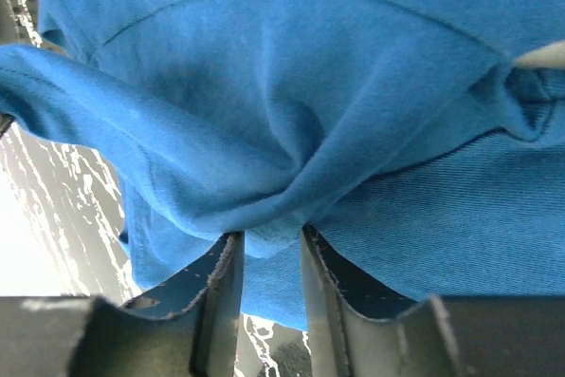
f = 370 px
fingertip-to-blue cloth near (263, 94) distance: 2 inches
